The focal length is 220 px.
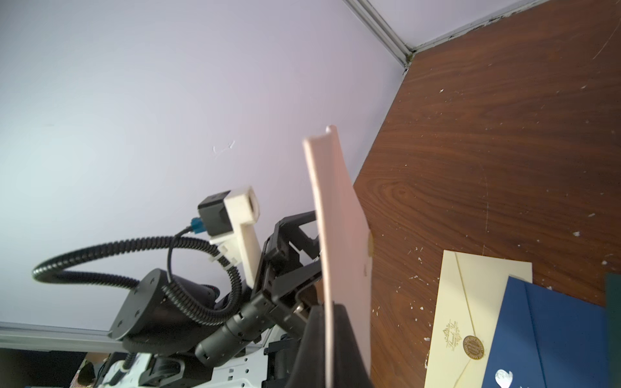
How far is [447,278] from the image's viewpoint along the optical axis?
1.177 feet

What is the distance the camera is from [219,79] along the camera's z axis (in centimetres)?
52.3

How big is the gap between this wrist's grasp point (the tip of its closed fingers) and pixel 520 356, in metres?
0.31

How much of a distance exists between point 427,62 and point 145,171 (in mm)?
818

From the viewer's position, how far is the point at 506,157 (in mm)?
369

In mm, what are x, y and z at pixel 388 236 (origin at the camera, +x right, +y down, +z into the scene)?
(159, 91, 493)

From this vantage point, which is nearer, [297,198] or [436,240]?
[436,240]

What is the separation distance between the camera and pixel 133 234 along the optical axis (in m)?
0.52

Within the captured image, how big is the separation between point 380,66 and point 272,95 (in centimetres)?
35.2

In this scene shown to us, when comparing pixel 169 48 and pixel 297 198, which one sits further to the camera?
pixel 297 198

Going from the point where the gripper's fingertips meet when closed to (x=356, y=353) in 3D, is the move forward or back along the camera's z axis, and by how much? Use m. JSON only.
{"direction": "back", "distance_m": 0.030}

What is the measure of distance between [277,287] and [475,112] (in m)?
0.51

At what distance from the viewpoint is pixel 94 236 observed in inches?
19.44

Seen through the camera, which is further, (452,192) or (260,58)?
(260,58)

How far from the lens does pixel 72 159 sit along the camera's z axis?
0.45m

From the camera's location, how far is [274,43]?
21.78 inches

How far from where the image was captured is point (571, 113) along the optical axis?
12.59 inches

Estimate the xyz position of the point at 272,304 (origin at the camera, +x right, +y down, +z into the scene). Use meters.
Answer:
(-0.042, 0.093, 0.194)

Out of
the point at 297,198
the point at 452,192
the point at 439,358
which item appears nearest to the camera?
the point at 439,358

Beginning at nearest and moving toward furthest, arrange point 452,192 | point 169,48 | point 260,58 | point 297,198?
1. point 452,192
2. point 169,48
3. point 260,58
4. point 297,198

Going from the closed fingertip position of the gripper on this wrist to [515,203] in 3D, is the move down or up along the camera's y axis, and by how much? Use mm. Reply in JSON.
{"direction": "up", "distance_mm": 37}

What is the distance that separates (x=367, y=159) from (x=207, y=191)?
47.9 centimetres

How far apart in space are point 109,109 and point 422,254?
694 millimetres

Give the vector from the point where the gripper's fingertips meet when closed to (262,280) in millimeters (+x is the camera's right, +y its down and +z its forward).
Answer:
(-56, 30, 119)

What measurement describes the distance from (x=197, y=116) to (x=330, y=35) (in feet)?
1.34

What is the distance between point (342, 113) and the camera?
0.66m

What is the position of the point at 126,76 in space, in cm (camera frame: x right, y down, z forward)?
(-40.6, -22.9, 45.4)
